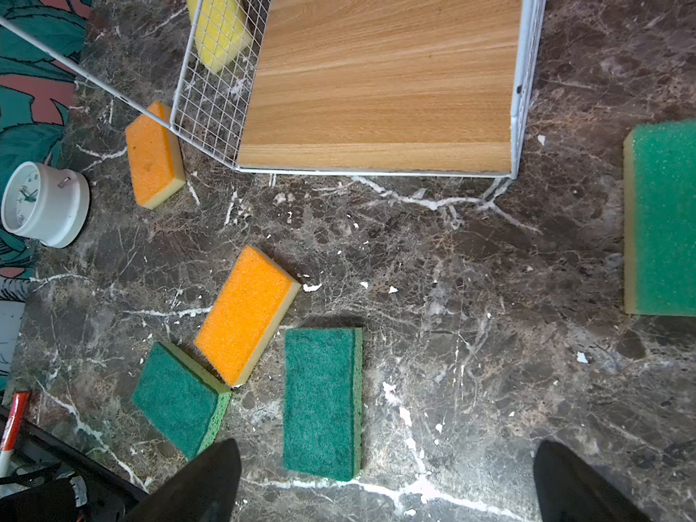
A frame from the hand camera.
Should the hand be moved left or right to match up with the overhanging green sponge at pixel (179, 395)?
Left
The yellow sponge at pixel (258, 292) — how far ahead of the fingertips along the approach axis (cm)?
20.7 cm
How much more forward travel do the fingers need to be level with the overhanging green sponge at pixel (179, 395) (cm)?
17.9 cm
what sideways move puts the gripper in line with the yellow sponge at pixel (258, 292) (cm)?
Left: 12.7 cm
